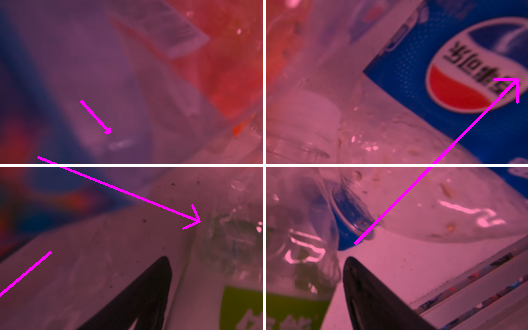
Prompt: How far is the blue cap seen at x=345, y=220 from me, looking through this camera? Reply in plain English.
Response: The distance from the camera to the blue cap seen at x=345, y=220 is 91 millimetres.

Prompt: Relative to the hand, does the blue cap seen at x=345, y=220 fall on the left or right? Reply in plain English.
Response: The lateral correction needed for the blue cap seen at x=345, y=220 is to the right.

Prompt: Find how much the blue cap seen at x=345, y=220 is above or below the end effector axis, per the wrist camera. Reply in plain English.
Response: To line the gripper up with the blue cap seen at x=345, y=220 in its own frame, it must move 23 millimetres up.

